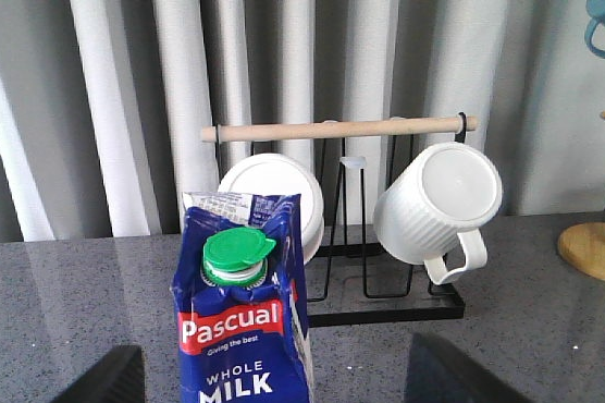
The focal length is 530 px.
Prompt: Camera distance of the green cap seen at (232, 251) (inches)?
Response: 9.6 in

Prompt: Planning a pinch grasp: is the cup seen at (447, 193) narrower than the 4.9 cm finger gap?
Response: no

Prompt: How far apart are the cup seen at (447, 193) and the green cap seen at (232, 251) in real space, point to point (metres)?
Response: 0.236 m

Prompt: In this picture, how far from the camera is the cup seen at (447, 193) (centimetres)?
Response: 42.1 cm

